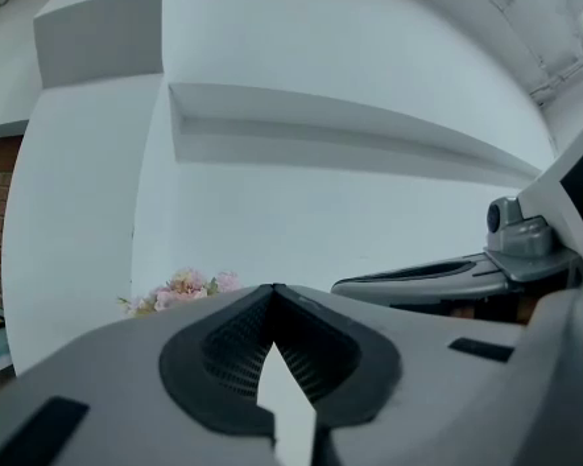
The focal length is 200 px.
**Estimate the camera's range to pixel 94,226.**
It's about 27.0 centimeters away.

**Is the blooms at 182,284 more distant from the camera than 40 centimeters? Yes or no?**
No.

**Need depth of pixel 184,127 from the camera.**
Its depth is about 47.8 centimeters.

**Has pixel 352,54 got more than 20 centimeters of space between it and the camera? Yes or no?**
Yes.

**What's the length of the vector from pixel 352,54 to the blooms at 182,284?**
Close to 72.5 centimeters.

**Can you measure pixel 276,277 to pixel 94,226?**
About 45.7 centimeters, straight-line.

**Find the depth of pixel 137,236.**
It's about 31.1 centimeters away.

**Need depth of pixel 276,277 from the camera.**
The depth is 57.1 centimeters.

